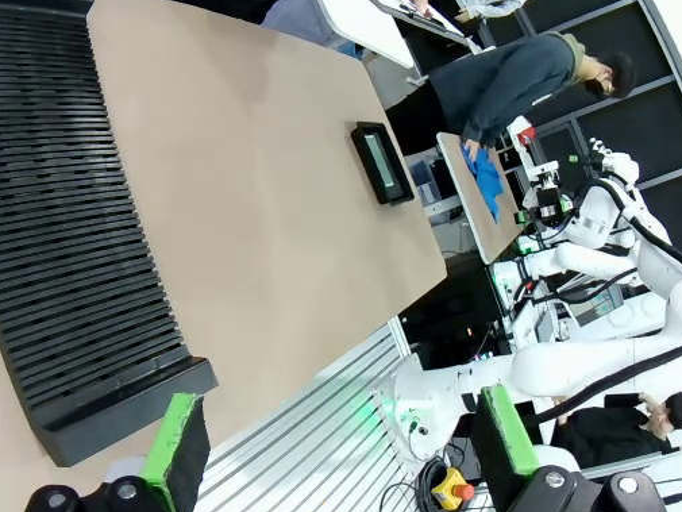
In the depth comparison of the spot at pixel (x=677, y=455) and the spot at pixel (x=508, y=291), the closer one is the spot at pixel (x=508, y=291).
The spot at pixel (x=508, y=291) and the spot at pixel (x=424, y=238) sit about 1.11 m from each other.
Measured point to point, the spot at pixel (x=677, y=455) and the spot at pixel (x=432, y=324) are 2.10 m apart.
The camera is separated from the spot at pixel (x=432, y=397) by 1.03 m.
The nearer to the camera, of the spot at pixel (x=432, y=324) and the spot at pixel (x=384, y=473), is the spot at pixel (x=384, y=473).
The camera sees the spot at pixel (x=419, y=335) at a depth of 2.42 m.
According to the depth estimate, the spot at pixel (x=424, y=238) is 1.14 m from the camera.
